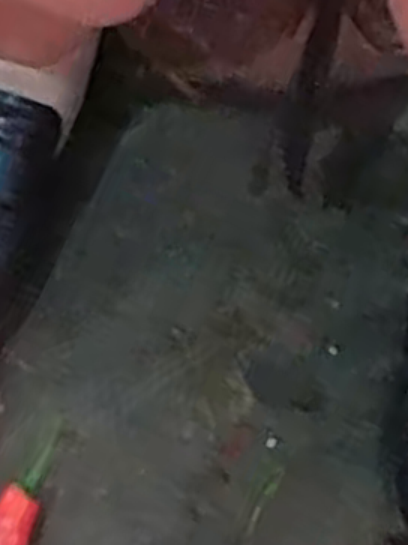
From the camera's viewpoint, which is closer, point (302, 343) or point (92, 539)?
point (92, 539)

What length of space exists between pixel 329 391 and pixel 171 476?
0.298ft

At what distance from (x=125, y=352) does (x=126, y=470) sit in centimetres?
6.5

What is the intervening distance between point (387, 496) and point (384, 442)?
0.091ft

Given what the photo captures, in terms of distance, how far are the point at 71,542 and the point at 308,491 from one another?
0.382ft

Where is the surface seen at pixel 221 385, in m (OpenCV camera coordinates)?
(0.008, 0.058, 0.545)

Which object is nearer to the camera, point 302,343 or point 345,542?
point 345,542

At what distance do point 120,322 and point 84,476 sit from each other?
0.288 ft

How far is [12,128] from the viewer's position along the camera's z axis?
1.746 ft

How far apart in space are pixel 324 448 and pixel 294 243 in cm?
11.8

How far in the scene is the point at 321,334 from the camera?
556 mm

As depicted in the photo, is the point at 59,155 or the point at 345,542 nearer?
the point at 345,542

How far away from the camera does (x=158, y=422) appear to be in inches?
21.09

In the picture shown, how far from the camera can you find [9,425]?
53.7cm

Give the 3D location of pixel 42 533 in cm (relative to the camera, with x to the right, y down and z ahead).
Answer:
(-7.8, 12.6, 50.4)

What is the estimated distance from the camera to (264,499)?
0.513m

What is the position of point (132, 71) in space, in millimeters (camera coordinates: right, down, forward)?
(-39, -110, 565)

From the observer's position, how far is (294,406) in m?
0.538

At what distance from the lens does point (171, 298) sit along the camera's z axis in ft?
1.866

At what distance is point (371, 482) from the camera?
510 mm

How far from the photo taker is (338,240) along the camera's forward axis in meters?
0.580
